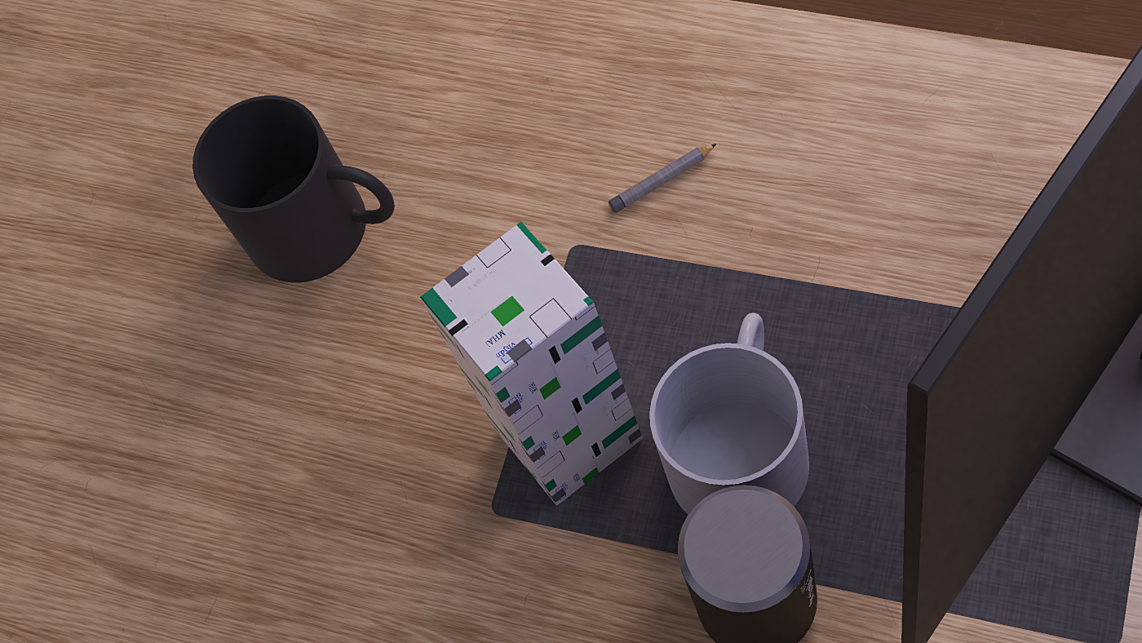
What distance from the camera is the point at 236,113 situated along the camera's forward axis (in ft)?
3.687

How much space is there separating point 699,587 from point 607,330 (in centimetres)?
25.0

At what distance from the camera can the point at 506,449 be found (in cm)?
108.7

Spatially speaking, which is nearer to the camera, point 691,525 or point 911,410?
point 911,410

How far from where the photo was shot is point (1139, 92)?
593mm

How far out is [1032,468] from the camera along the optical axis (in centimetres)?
87.4

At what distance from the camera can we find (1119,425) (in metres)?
1.011

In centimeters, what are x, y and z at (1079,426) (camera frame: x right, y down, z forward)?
(31.4, 6.5, 101.5)

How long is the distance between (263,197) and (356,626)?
13.20 inches

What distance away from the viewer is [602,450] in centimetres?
104.4

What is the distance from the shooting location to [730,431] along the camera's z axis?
1.060 meters

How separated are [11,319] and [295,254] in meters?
0.232

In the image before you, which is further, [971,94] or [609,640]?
[971,94]

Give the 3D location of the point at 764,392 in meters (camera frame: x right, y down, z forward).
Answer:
(0.123, 0.045, 1.040)

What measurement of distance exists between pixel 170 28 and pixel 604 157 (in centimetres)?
37.8

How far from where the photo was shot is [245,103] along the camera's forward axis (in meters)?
1.119

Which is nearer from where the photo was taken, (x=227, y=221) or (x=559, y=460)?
(x=559, y=460)
